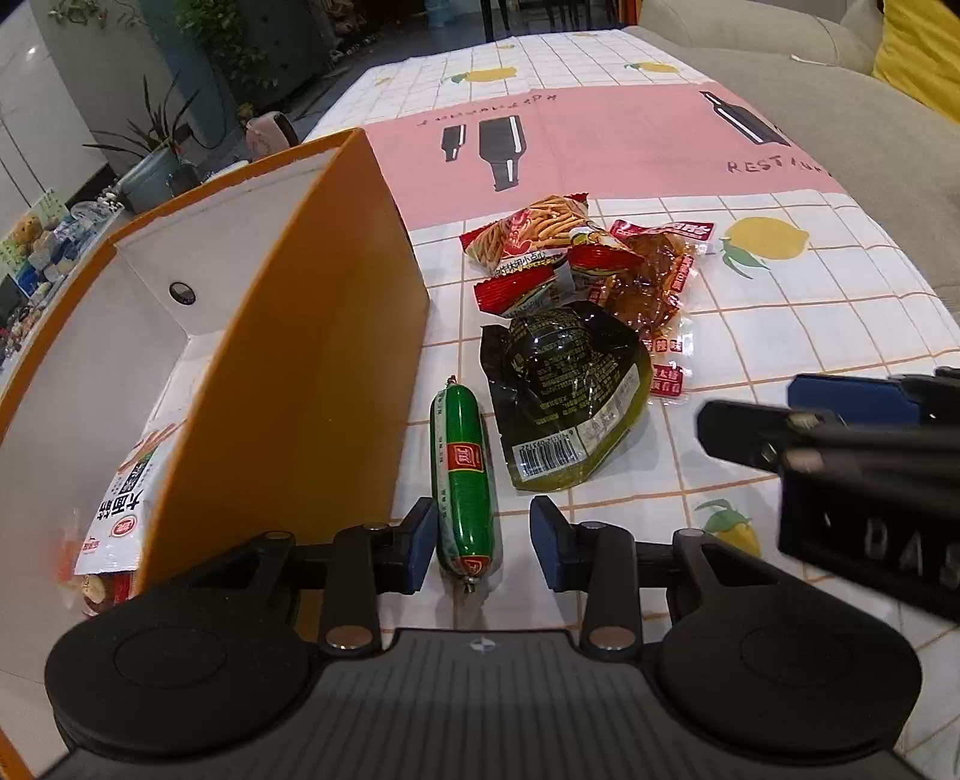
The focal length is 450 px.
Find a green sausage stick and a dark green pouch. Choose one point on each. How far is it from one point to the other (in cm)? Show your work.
Green sausage stick: pixel (465, 480), depth ≈ 16.7 cm
Dark green pouch: pixel (567, 396), depth ≈ 17.7 cm
Offset in the image plane ≈ 5.1 cm
Depth offset = 17.7 - 16.7 = 1.0 cm
Straight-line distance = √(offset in the image plane² + depth offset²) = √(5.1² + 1.0²) = 5.2 cm
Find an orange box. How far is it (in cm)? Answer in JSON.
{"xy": [312, 360], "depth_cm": 13.7}
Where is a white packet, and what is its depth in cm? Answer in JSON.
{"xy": [123, 510], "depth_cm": 17.5}
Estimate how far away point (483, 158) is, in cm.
36.4
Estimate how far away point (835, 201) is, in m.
0.25
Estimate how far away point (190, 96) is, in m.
1.69
